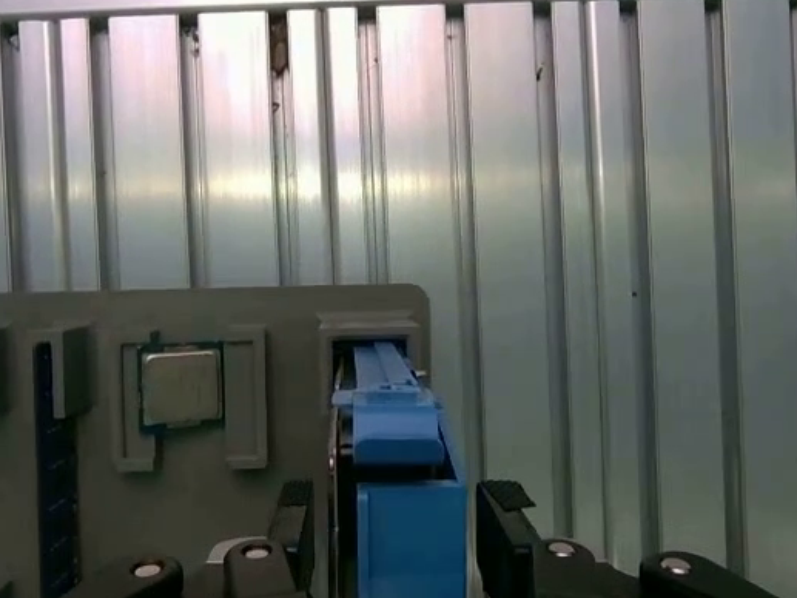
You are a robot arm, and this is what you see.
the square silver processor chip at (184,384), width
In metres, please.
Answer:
0.033 metres
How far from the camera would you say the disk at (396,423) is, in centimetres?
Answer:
12.0 centimetres
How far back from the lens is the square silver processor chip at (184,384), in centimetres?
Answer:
25.6 centimetres
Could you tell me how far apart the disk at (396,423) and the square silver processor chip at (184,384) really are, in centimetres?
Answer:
15.9 centimetres
